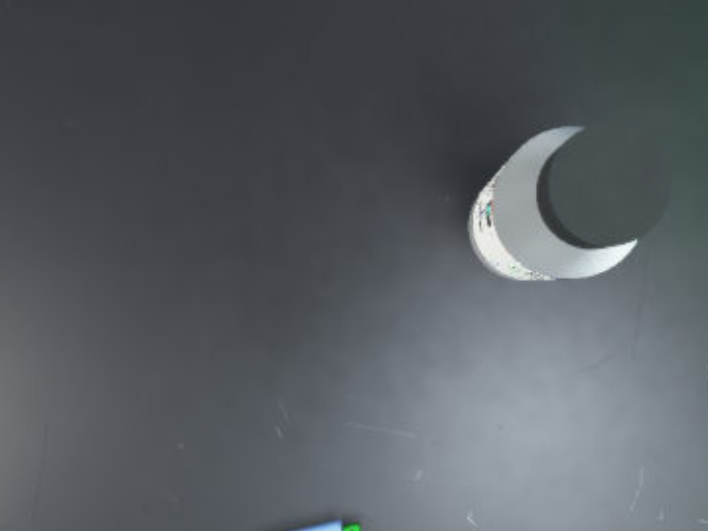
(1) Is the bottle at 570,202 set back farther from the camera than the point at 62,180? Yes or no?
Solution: no
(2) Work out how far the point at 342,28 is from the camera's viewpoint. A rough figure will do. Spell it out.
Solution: two hundred fifty-two millimetres
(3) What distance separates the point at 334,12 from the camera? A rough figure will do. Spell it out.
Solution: two hundred fifty-three millimetres
